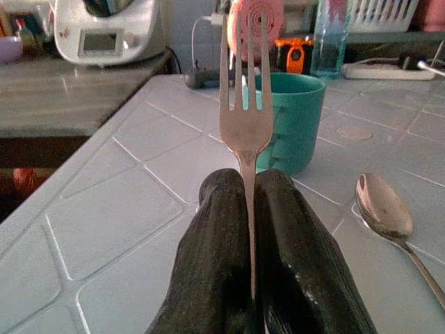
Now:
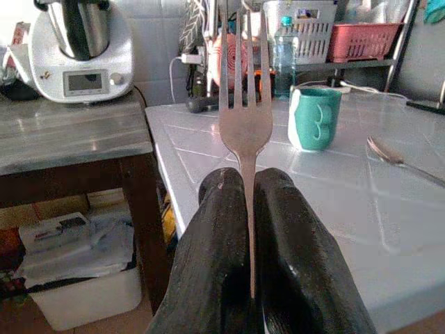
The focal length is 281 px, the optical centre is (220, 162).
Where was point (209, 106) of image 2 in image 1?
[209, 82]
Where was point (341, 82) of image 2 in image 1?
[419, 63]
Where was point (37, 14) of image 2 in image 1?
out of view
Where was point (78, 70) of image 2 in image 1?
[95, 28]
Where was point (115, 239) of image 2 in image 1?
hidden
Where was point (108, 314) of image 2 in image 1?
hidden
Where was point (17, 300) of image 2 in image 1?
hidden
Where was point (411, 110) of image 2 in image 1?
out of view
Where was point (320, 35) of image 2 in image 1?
out of view
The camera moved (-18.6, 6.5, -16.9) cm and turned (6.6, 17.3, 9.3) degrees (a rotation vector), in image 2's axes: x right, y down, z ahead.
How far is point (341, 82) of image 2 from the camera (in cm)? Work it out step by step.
Match in image 1: (419, 63)
Lens distortion: small
With the camera's turn undone = (419, 63) rotated by (-6.6, -17.3, -9.3) degrees = (295, 89)
Disparity in x = 295 − 341 = -46 px
Pixels from centre = 295 − 220 = 75 px
Depth = (focal length × move right − pixels from centre × move ahead) / disparity = (281 × (-18.6) − 75 × (-16.9)) / (-46) = (-5226.6 − (-1267.5)) / (-46) = -3959.1 / (-46) = 86.1 cm
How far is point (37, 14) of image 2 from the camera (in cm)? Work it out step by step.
Match in image 1: out of view, so can't triangulate
Depth ≈ 83.7 cm
